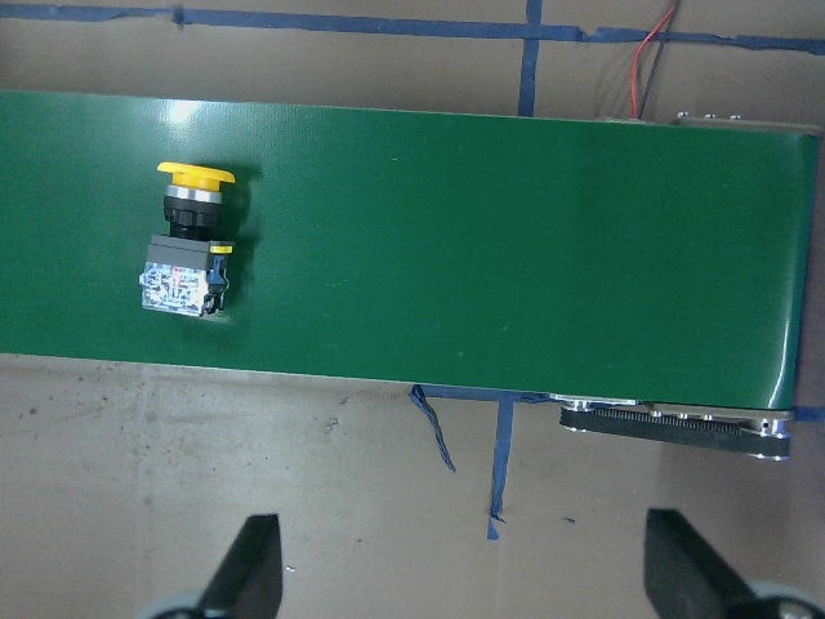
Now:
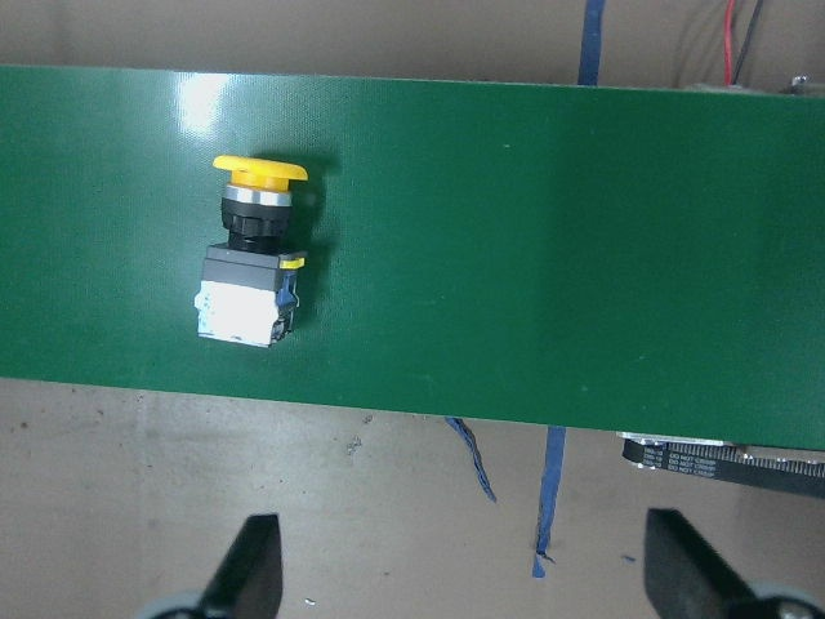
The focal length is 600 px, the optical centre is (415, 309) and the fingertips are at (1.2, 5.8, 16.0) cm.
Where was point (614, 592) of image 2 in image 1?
[558, 551]
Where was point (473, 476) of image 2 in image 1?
[436, 449]
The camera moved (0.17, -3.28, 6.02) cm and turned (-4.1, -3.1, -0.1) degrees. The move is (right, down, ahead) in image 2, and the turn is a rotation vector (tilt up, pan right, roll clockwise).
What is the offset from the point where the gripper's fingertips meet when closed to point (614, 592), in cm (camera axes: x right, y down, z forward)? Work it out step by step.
In image 1: (558, 551)
Lens distortion: small
With the camera's turn undone = (558, 551) rotated by (4.1, 3.1, 0.1) degrees = (588, 506)
Disparity in y = 506 - 592 = -86 px
Pixels from centre = 506 - 309 = 197 px
Depth = (focal length * move down - pixels from centre * move ahead) / disparity = (600 * (-3.28) - 197 * 6.02) / (-86) = (-1968 - 1185.94) / (-86) = -3153.94 / (-86) = 36.7 cm
Right of the camera = (x - centre x) * depth / focal length = (614 - 415) * 36.7 / 600 = 12.2 cm
Down from the camera = (y - centre y) * depth / focal length = (592 - 309) * 36.7 / 600 = 17.3 cm
From the fingertips = (right, down, depth) - fingertips = (12.2, 17.3, 36.7) - (1.2, 5.8, 16.0) = (11.0, 11.5, 20.7) cm
Between the fingers? no
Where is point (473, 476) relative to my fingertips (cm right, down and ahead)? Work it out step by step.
In image 1: (436, 449)
Lens distortion: small
With the camera's turn undone = (436, 449) rotated by (4.1, 3.1, 0.1) degrees = (468, 405)
Disparity in y = 405 - 476 = -71 px
Pixels from centre = 405 - 309 = 96 px
Depth = (focal length * move down - pixels from centre * move ahead) / disparity = (600 * (-3.28) - 96 * 6.02) / (-71) = (-1968 - 577.92) / (-71) = -2545.92 / (-71) = 35.9 cm
Right of the camera = (x - centre x) * depth / focal length = (473 - 415) * 35.9 / 600 = 3.5 cm
Down from the camera = (y - centre y) * depth / focal length = (476 - 309) * 35.9 / 600 = 10.0 cm
From the fingertips = (right, down, depth) - fingertips = (3.5, 10.0, 35.9) - (1.2, 5.8, 16.0) = (2.3, 4.2, 19.9) cm
Between the fingers? no
